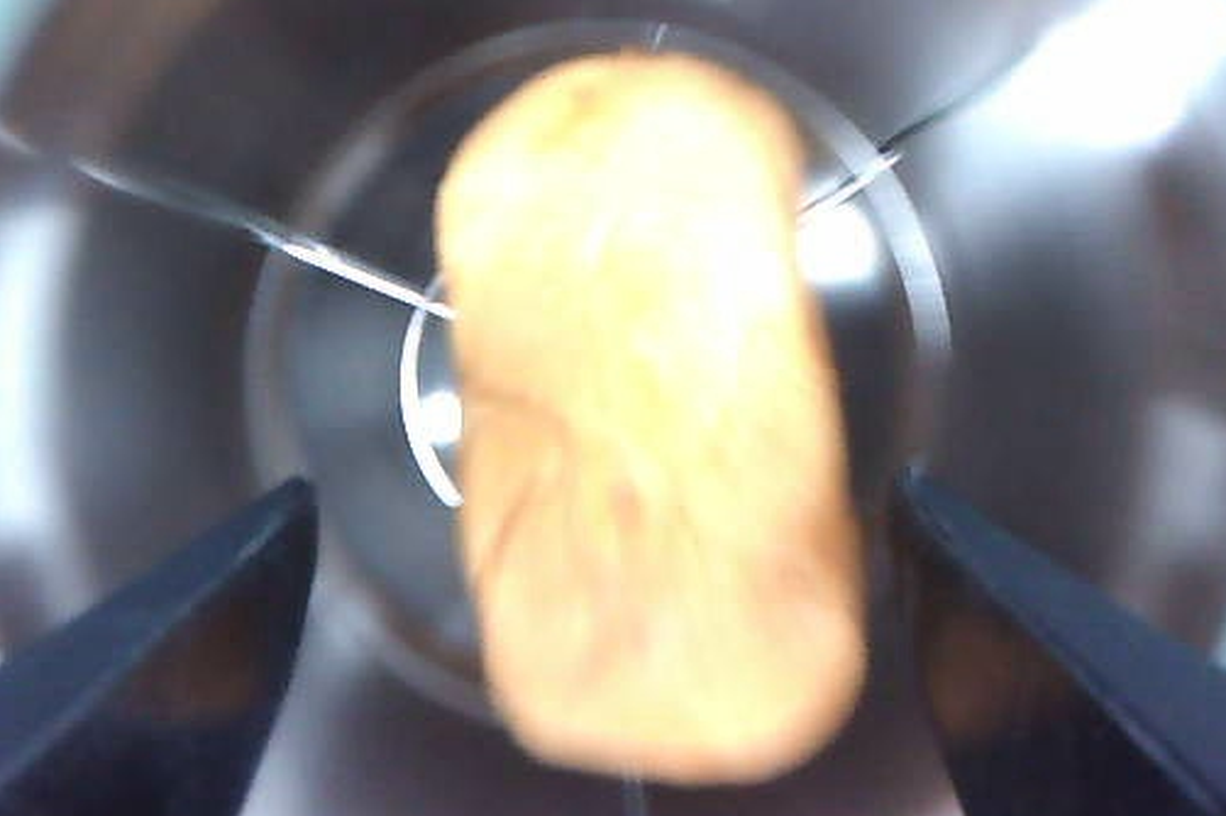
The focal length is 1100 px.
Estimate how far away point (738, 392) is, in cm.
12.6
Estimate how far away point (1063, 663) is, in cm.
8.3
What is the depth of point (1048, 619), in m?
0.088
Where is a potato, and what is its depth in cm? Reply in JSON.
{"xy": [643, 399], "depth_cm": 12.6}
